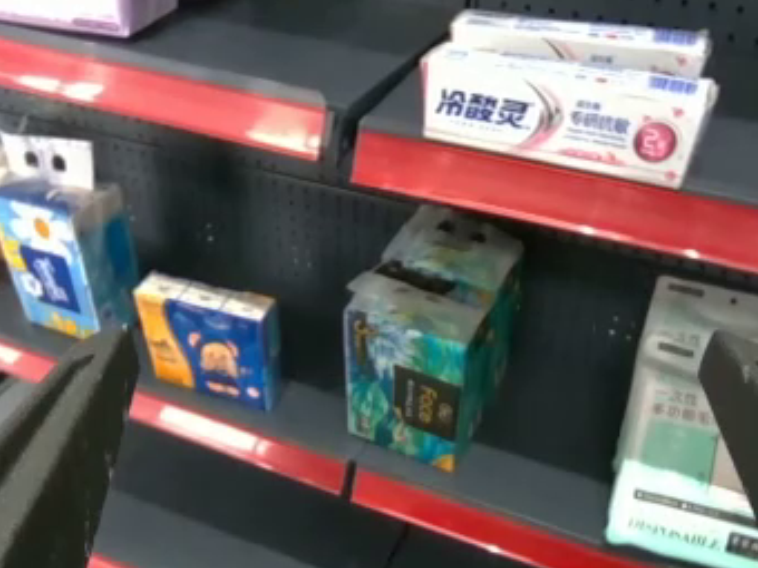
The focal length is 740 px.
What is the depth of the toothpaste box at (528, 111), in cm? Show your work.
Actual size ≈ 18.4 cm
Edges: (424, 97), (698, 134)
Size in pixels = sqrt((698 - 424)^2 + (134 - 97)^2) = 276 px
Distance from the camera = focal length * actual size / size in pixels = 740 * 18.4 / 276 = 49.3 cm
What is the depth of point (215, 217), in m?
0.984
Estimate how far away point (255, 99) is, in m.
0.567
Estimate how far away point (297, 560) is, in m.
1.112
